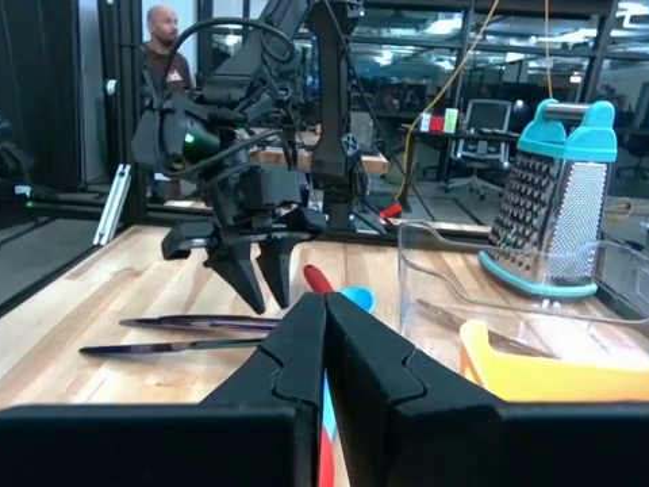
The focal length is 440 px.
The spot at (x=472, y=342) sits 0.353 meters from the camera.
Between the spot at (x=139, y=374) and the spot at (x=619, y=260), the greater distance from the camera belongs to the spot at (x=619, y=260).
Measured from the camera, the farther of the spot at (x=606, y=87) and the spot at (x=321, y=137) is the spot at (x=606, y=87).
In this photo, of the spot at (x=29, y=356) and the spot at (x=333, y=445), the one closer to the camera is the spot at (x=333, y=445).
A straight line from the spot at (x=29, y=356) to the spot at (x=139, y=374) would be 0.108 meters long.
